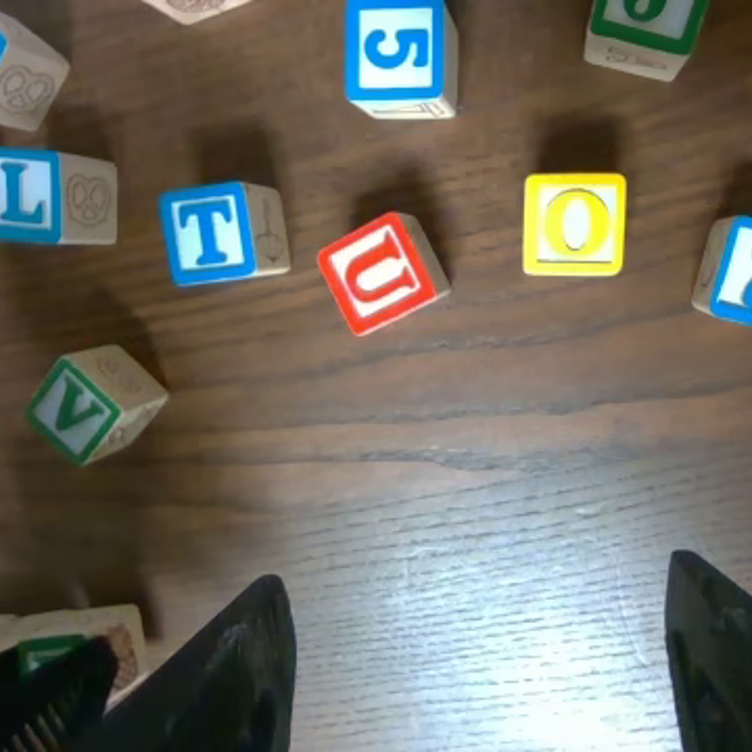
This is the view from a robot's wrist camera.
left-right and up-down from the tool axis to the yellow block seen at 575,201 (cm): right by 3.4, then up by 3.4
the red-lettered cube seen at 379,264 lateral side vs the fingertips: left
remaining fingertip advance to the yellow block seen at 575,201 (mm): 132
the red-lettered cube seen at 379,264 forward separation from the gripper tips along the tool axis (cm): 13.6
